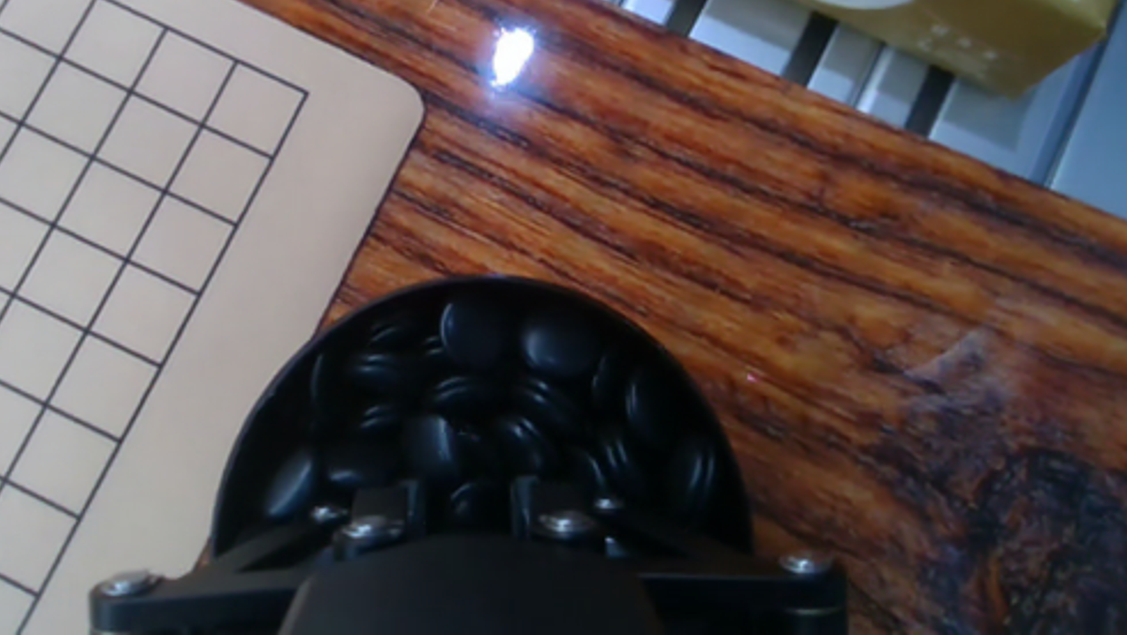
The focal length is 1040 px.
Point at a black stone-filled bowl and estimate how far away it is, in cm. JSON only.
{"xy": [477, 383], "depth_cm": 25.9}
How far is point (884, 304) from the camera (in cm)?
30.9
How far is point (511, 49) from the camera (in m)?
0.321
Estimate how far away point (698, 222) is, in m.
0.312
